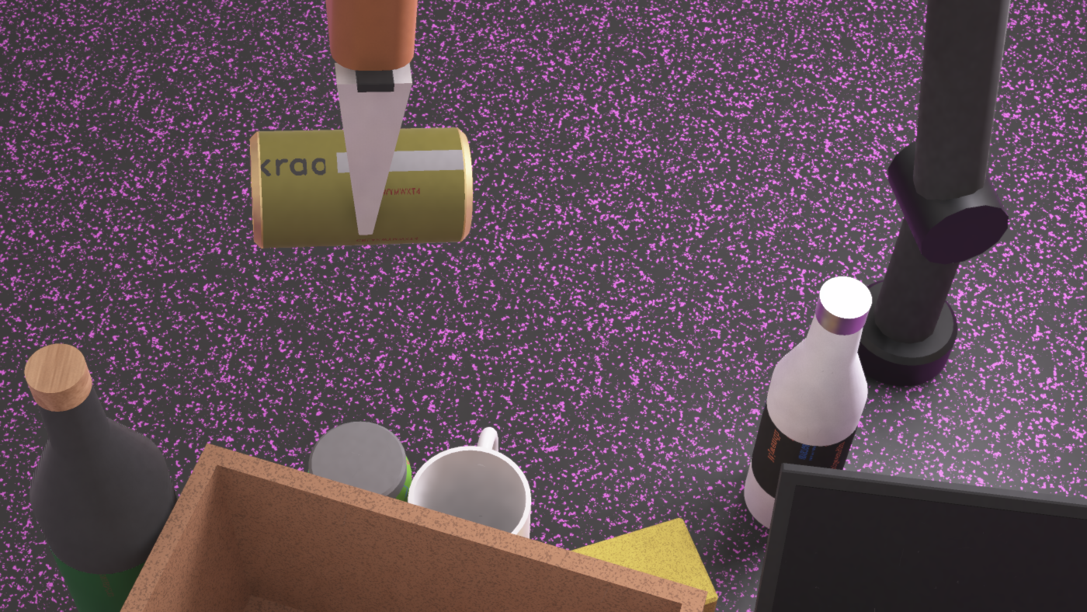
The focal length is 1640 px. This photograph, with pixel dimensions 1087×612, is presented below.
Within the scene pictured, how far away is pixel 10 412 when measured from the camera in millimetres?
1159

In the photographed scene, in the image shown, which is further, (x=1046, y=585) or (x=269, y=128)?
(x=269, y=128)

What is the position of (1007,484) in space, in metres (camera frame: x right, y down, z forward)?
(0.324, 0.125, 1.146)

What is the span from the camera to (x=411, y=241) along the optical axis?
0.937 metres

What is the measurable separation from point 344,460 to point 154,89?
1.534ft

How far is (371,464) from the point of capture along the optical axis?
1020 millimetres

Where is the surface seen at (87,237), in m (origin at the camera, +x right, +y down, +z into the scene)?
(-0.349, -0.053, 1.253)

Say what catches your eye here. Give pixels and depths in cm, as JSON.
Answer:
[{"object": "can", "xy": [322, 194], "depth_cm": 90.2}]

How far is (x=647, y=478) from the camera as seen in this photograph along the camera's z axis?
114.1cm

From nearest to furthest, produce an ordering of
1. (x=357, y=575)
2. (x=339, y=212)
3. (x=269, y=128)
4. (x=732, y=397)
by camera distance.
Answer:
1. (x=339, y=212)
2. (x=357, y=575)
3. (x=732, y=397)
4. (x=269, y=128)

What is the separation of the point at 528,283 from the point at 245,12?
376 mm

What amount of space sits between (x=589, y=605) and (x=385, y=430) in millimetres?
186

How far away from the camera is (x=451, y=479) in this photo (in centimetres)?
105.2

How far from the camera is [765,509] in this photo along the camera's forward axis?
110.6cm

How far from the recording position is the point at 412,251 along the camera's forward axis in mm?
1254

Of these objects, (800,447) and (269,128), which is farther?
(269,128)

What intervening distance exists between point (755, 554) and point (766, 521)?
24 mm

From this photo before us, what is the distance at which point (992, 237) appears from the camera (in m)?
1.067
